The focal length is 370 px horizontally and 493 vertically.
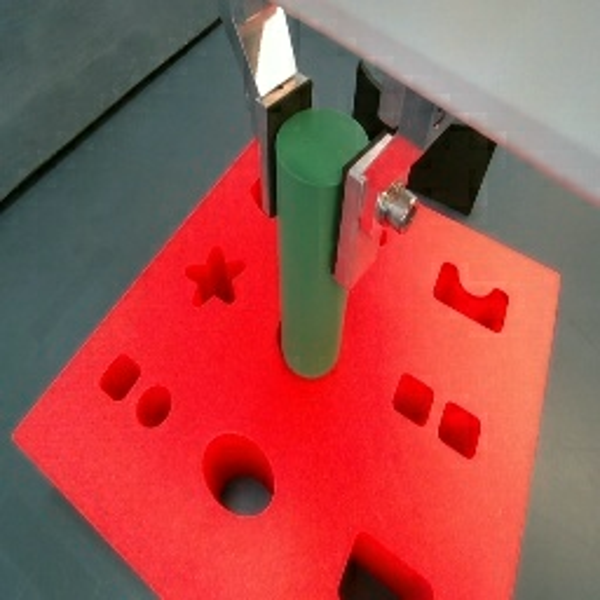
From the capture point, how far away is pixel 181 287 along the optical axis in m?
0.22

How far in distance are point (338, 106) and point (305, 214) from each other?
1.024 feet

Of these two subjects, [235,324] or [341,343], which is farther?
[235,324]

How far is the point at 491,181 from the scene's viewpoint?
0.34m

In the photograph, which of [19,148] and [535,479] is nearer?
[535,479]

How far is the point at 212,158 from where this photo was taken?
14.22 inches

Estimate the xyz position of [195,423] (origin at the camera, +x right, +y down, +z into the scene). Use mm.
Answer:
(-49, 45, 184)

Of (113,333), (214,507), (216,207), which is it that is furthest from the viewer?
(216,207)

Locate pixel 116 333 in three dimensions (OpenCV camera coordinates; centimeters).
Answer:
(-10.1, 1.3, 20.8)

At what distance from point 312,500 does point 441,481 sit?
0.06 metres

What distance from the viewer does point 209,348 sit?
0.670 ft

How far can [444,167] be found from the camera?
0.31 meters

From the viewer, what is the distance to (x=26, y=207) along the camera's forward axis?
0.33m

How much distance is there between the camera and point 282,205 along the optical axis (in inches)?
5.15

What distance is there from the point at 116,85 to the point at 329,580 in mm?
414

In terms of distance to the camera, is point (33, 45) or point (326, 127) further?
point (33, 45)

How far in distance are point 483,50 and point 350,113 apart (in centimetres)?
35.3

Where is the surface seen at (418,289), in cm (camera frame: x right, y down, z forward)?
(7.6, -0.6, 22.1)

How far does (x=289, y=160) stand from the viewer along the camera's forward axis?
0.396 feet

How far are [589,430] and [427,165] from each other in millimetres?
186

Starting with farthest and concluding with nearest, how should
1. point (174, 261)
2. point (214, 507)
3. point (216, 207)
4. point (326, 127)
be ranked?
point (216, 207) > point (174, 261) > point (214, 507) > point (326, 127)

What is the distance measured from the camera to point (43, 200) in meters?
0.34
